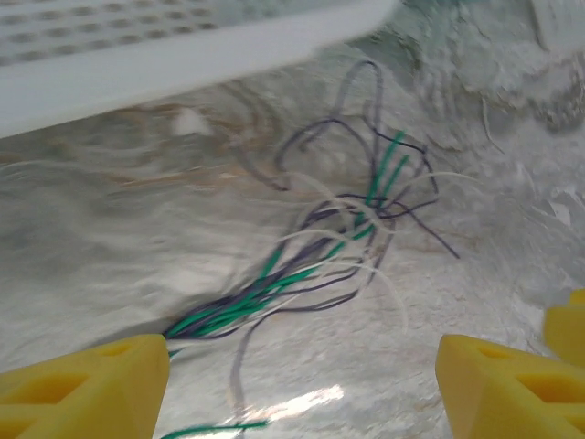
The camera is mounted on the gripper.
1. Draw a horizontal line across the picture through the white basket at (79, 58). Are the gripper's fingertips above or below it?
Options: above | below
below
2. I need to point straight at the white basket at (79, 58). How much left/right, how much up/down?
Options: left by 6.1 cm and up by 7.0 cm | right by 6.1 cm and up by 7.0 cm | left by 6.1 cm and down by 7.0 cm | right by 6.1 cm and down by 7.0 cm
left by 6.1 cm and up by 7.0 cm
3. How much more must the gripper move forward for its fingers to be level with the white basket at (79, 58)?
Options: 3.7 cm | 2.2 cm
3.7 cm
